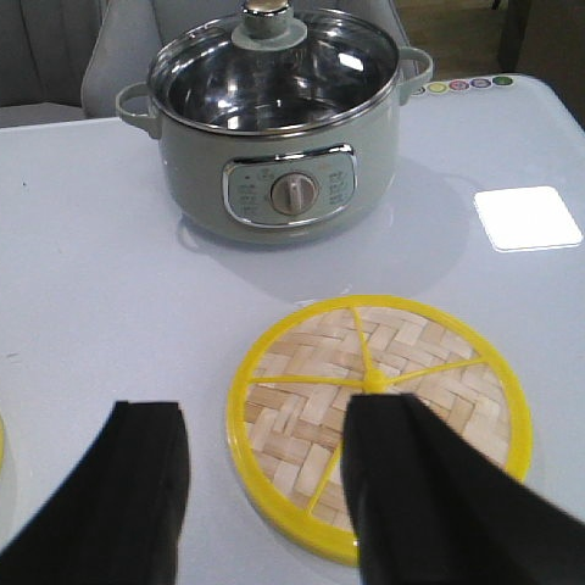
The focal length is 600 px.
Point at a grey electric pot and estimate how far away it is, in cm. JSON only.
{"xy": [301, 127], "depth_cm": 49.7}
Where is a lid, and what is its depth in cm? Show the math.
Location: (323, 49)
Edge pixels: (150, 68), (396, 68)
Span in the image = 396 − 150 = 246 px
True span ≈ 23.5 cm
Distance from the camera = focal length × true span ÷ span in the image = 600 × 23.5 ÷ 246 = 57.3 cm
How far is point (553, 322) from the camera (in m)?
0.51
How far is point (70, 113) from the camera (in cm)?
144.7
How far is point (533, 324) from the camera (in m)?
0.51
